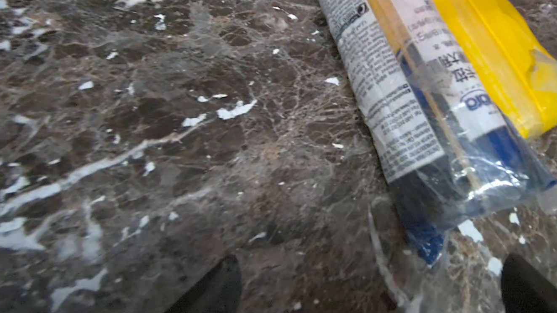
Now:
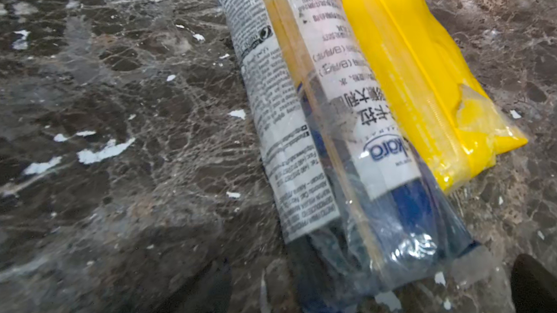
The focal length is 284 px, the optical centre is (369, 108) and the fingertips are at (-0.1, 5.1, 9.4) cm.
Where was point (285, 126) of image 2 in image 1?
[387, 85]
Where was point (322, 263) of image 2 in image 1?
[429, 192]
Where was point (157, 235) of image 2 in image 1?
[285, 174]
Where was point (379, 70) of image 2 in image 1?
[458, 39]
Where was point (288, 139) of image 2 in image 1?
[392, 96]
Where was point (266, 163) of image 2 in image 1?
[368, 118]
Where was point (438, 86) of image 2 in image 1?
[511, 52]
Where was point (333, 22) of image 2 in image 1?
out of view
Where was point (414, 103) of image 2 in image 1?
[490, 67]
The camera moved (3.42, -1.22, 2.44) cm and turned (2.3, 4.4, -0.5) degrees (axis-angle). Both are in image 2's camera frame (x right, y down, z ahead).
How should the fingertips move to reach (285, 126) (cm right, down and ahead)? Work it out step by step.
Match in image 1: (387, 85)
Lens distortion: small
Without the rotation = (387, 85) rotated by (-2.3, -4.4, 0.5) degrees = (365, 97)
Shift in x = 365 - 285 = 80 px
Pixels from centre = 365 - 369 = -4 px
Depth = (focal length * move right - pixels from centre * move ahead) / shift = (284 * 3.42 - (-4) * 2.44) / 80 = (971.28 - (-9.76)) / 80 = 981.04 / 80 = 12.3 cm
Right of the camera = (x - centre x) * depth / focal length = (285 - 369) * 12.3 / 284 = -3.6 cm
Down from the camera = (y - centre y) * depth / focal length = (126 - 108) * 12.3 / 284 = 0.8 cm
From the fingertips = (right, down, depth) - fingertips = (-3.6, 0.8, 12.3) - (-0.1, 5.1, 9.4) = (-3.5, -4.3, 2.9) cm
Between the fingers? no
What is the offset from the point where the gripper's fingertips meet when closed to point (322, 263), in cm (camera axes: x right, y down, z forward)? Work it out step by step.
Match in image 1: (429, 192)
Lens distortion: small
Without the rotation = (429, 192) rotated by (-2.3, -4.4, 0.5) degrees = (406, 204)
Shift in x = 406 - 322 = 84 px
Pixels from centre = 406 - 369 = 37 px
Depth = (focal length * move right - pixels from centre * move ahead) / shift = (284 * 3.42 - 37 * 2.44) / 84 = (971.28 - 90.28) / 84 = 881 / 84 = 10.5 cm
Right of the camera ~ -1.7 cm
Down from the camera ~ 5.4 cm
From the fingertips = (right, down, depth) - fingertips = (-1.7, 5.4, 10.5) - (-0.1, 5.1, 9.4) = (-1.6, 0.3, 1.1) cm
Between the fingers? maybe
